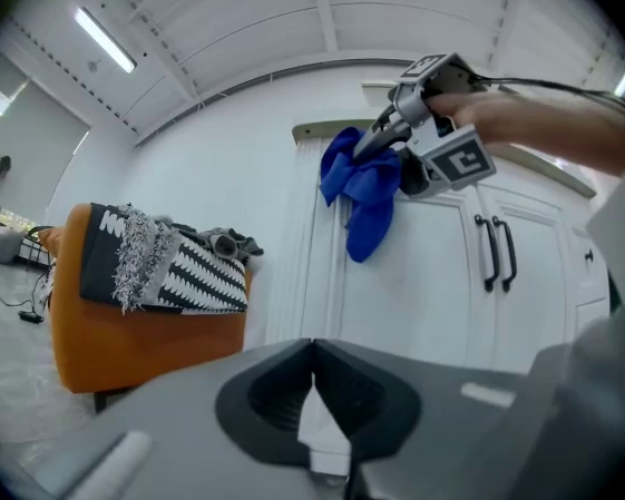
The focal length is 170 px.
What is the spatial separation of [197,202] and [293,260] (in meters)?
1.209

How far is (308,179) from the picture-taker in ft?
0.920

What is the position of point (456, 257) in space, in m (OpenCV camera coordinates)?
(0.212, 0.010, 0.205)

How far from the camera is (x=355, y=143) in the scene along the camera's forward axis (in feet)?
0.738

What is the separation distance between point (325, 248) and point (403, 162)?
0.528ft

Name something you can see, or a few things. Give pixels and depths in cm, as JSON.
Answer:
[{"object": "cloth", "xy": [362, 193], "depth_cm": 20.1}]

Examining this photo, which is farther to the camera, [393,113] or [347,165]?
[347,165]

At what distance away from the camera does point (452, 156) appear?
110 mm

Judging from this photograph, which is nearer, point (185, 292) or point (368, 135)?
point (368, 135)

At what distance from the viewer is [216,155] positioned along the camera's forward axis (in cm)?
118.6

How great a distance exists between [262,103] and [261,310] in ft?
6.012

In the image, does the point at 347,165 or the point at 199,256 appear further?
the point at 199,256

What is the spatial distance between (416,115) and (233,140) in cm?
152.9

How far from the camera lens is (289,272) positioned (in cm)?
23.9

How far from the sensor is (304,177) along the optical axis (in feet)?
0.927

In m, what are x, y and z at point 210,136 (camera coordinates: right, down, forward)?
(-1.009, -1.143, 1.337)

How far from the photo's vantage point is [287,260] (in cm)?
24.5

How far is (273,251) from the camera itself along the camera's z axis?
2.629ft
